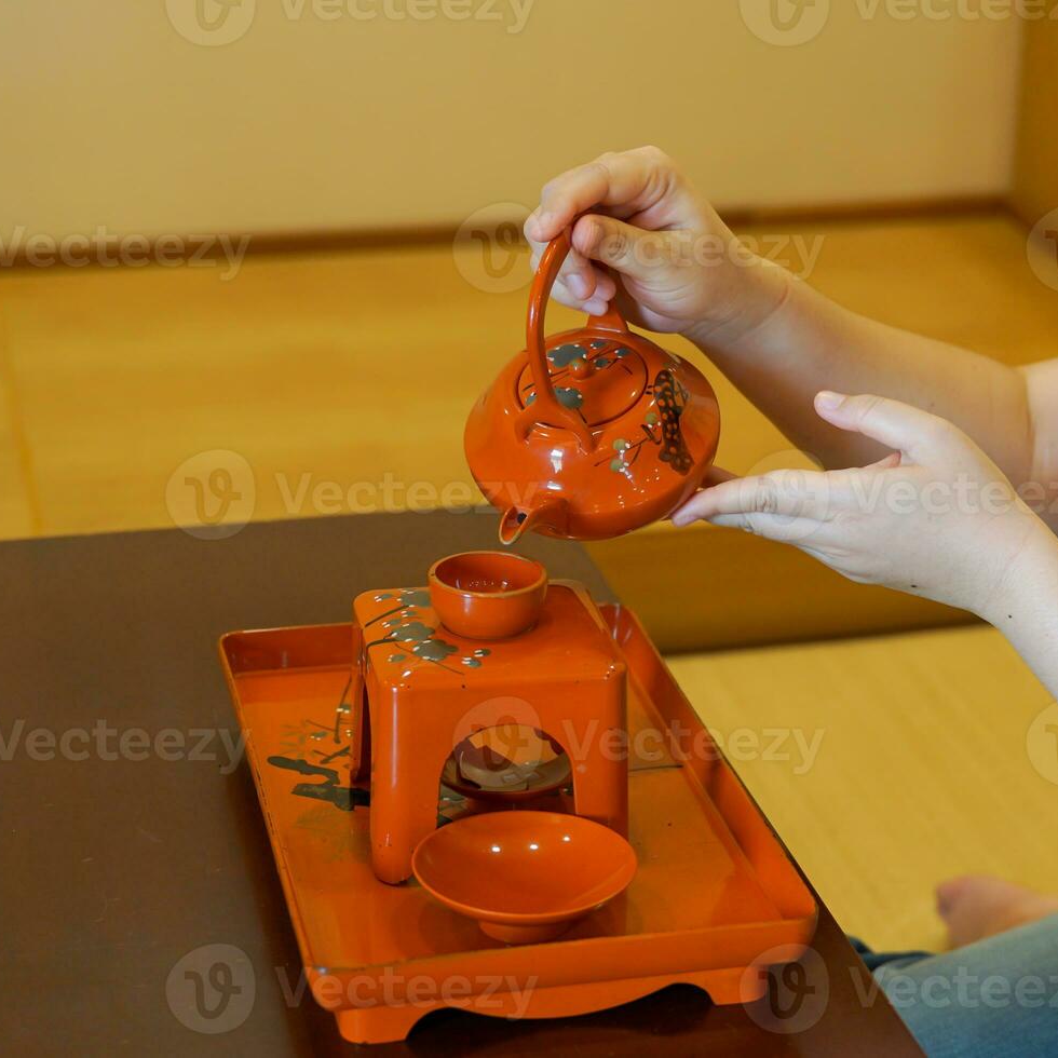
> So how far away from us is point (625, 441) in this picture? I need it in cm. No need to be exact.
132
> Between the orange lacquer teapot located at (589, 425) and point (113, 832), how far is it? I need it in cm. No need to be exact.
31
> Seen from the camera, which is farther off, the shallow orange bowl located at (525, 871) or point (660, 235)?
point (660, 235)
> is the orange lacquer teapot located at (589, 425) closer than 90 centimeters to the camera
No.
